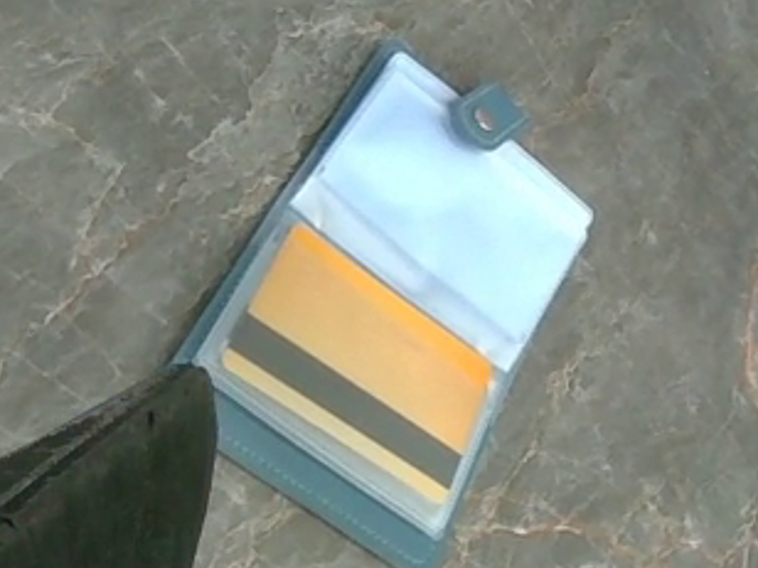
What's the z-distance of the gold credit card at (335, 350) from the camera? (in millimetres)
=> 328 mm.
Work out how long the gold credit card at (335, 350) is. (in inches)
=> 3.3 in.
